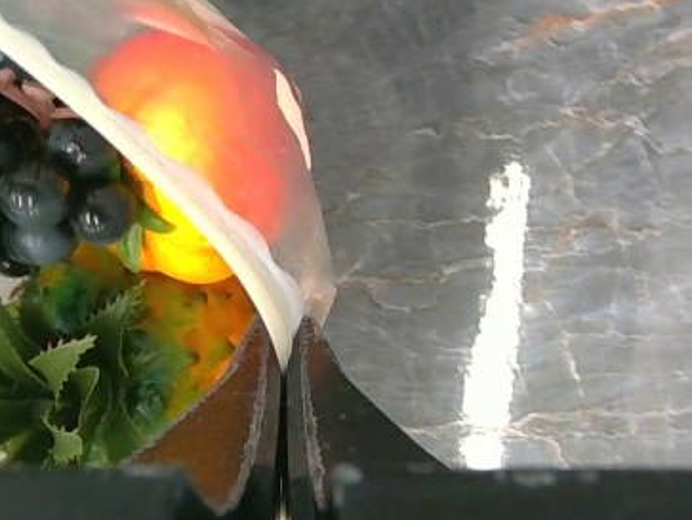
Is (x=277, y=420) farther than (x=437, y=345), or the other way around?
(x=437, y=345)

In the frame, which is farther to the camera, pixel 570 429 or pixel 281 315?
pixel 570 429

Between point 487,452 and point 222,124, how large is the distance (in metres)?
0.262

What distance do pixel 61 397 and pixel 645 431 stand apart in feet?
0.858

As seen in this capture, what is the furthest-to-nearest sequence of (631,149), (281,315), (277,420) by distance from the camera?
(631,149), (281,315), (277,420)

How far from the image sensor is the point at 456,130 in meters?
0.328

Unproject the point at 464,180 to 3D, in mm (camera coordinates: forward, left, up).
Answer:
(332, -52, 36)

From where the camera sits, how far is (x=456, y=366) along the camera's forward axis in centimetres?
35.0

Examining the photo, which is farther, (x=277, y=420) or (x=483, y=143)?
(x=483, y=143)

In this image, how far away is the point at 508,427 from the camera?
35.3cm

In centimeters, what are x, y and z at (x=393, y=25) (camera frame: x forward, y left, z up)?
(32.3, -2.0, 10.2)

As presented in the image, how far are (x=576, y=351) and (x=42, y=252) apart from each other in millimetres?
241

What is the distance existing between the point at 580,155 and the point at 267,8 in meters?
0.151

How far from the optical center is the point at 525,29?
31.5cm

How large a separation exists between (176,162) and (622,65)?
247 mm

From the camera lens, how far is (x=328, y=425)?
90 mm

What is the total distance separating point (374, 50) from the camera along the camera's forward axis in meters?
0.326

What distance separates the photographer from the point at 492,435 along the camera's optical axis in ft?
1.163

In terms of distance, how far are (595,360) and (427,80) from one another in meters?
0.144

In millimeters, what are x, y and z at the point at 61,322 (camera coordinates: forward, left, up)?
(194, 75, -17)

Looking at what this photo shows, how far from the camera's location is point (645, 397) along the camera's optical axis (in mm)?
340

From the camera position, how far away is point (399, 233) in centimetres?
34.1

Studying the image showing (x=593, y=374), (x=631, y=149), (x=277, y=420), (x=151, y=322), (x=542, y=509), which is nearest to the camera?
(x=542, y=509)
